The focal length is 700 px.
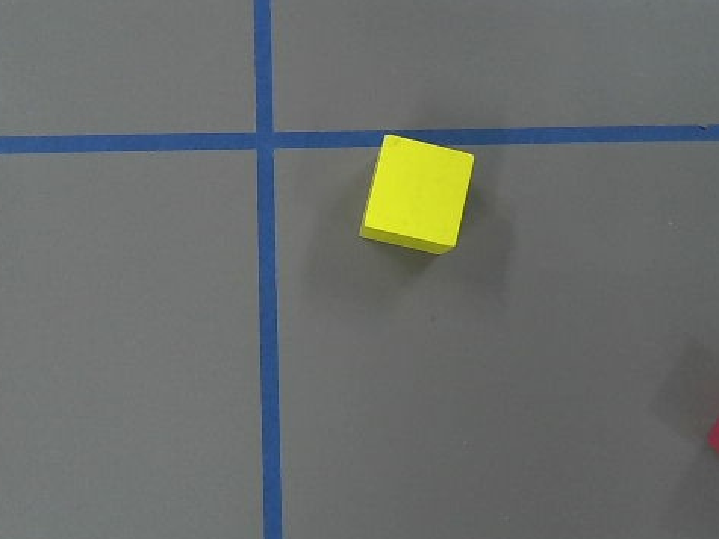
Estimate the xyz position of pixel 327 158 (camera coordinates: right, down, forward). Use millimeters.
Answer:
(-19, -66, 412)

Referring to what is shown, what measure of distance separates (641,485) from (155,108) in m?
0.359

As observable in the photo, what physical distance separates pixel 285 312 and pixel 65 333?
0.404ft

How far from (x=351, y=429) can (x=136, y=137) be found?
0.687ft

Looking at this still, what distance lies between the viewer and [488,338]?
41.3 centimetres

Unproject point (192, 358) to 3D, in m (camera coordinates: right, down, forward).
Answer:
(-0.094, 0.050, 0.402)

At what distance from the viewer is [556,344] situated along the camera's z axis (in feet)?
1.363

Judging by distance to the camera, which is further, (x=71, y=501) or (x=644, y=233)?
(x=644, y=233)

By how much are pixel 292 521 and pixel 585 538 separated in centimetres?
16.8

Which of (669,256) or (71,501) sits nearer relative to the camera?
(71,501)

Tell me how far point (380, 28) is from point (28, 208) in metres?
0.231

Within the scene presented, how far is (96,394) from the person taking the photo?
15.68 inches

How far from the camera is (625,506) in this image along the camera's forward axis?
41.4 centimetres

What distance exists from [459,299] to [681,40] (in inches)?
8.41

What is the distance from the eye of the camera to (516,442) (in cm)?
41.2

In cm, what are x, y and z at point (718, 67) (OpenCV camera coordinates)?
(22.3, -12.5, 42.9)

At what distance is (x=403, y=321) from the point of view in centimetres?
41.1

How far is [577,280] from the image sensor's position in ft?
1.371

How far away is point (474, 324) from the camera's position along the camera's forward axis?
0.413 meters

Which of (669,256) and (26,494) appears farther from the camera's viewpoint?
(669,256)

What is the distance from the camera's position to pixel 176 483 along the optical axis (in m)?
0.399
